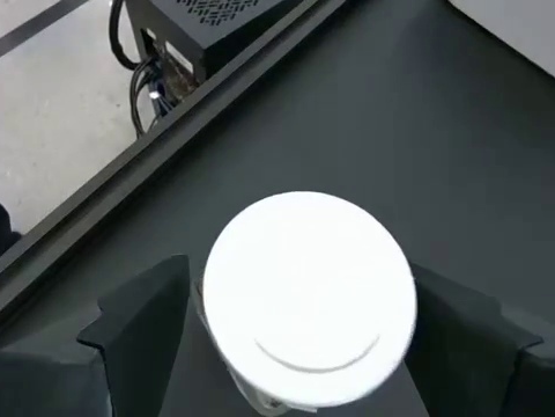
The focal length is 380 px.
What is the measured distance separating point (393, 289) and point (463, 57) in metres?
0.237

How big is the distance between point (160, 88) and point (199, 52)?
26.1 centimetres

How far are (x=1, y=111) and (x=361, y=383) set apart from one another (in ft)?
4.724

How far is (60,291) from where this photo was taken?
0.167m

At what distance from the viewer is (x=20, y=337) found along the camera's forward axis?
0.157 meters

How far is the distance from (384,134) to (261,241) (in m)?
0.168

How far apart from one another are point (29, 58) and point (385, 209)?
57.81 inches

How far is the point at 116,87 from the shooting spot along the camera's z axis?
4.018 feet

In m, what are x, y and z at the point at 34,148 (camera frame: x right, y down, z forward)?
(-0.754, -0.185, 1.100)

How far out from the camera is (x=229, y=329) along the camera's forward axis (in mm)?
72

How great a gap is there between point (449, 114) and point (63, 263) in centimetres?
23.2

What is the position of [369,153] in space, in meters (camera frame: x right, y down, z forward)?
(0.052, -0.031, 0.220)

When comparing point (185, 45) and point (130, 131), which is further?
point (130, 131)

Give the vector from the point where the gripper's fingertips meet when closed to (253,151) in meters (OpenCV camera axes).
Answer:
(-0.015, -0.052, 0.101)

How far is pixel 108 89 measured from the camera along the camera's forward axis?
1217mm

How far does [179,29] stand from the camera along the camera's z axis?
0.612 meters

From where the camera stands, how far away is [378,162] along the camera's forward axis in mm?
218

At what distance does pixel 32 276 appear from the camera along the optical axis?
15.5 centimetres

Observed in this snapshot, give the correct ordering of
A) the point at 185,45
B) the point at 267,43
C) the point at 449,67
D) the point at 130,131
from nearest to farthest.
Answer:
1. the point at 267,43
2. the point at 449,67
3. the point at 185,45
4. the point at 130,131

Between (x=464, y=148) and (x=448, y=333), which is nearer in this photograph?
(x=448, y=333)

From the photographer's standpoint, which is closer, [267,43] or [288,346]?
[288,346]

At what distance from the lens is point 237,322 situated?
7.3cm

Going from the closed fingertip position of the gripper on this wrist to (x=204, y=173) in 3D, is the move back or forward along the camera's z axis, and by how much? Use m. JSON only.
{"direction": "forward", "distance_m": 0.092}

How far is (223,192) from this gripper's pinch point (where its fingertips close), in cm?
9.8

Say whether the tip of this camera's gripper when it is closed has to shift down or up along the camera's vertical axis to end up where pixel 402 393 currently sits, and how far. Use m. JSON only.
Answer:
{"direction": "down", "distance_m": 0.063}

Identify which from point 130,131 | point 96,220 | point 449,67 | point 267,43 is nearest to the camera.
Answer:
point 96,220

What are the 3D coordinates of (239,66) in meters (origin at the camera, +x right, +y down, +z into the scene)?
(-0.022, -0.081, 0.214)
